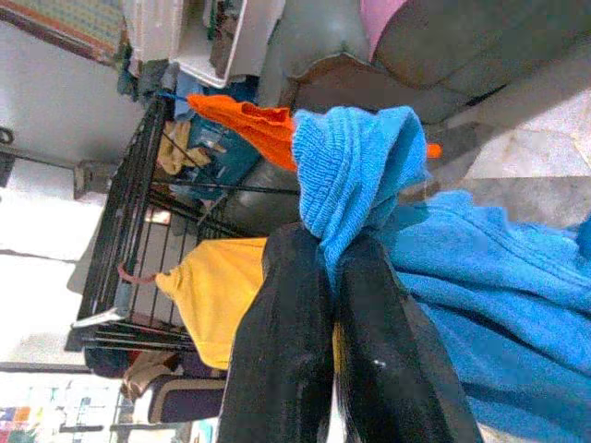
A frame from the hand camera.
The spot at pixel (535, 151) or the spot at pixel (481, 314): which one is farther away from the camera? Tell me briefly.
The spot at pixel (535, 151), by depth.
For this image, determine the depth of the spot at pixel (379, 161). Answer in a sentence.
The depth is 8.2 centimetres.
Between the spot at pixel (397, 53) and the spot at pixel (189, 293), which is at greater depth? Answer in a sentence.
The spot at pixel (397, 53) sits farther back.
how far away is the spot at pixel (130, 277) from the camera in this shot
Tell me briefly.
Close to 63.8 centimetres.
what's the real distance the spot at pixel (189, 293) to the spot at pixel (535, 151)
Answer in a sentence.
That's roughly 82.6 centimetres.
